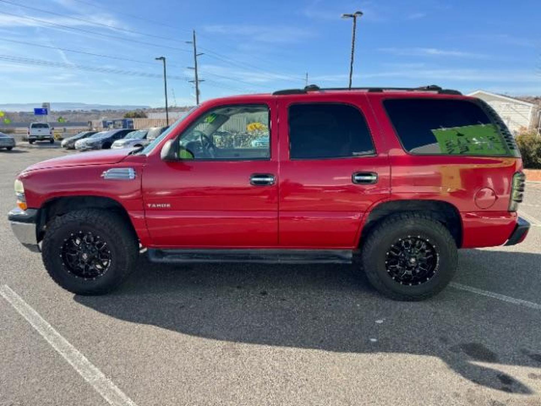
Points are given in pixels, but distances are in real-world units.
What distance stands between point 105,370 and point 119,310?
89cm

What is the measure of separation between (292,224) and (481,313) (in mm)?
1858

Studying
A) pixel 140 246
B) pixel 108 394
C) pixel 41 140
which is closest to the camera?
pixel 108 394

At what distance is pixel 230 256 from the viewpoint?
363 cm

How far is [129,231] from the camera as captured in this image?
3.66m

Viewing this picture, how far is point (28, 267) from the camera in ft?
14.4

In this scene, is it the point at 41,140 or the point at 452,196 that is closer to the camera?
the point at 452,196

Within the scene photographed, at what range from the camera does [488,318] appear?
3.29m

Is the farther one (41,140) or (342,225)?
(41,140)

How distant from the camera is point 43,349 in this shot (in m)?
2.83

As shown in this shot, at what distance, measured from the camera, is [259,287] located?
12.8 ft

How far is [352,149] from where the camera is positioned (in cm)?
342

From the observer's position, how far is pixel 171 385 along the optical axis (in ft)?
8.10

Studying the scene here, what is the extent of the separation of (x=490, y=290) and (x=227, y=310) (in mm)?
2666

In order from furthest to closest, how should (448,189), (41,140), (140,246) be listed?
1. (41,140)
2. (140,246)
3. (448,189)

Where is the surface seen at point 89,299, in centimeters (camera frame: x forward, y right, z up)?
(365, -175, -93)

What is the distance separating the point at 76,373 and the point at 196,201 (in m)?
1.60

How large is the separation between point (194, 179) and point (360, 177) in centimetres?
149

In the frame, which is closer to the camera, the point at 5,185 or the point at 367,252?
the point at 367,252

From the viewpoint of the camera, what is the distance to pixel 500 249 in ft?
16.6

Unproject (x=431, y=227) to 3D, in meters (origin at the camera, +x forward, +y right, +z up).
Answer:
(3.45, 1.46, -0.22)

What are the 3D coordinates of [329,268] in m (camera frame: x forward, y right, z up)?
(4.41, 0.69, -0.77)

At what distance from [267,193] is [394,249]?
1.31 meters
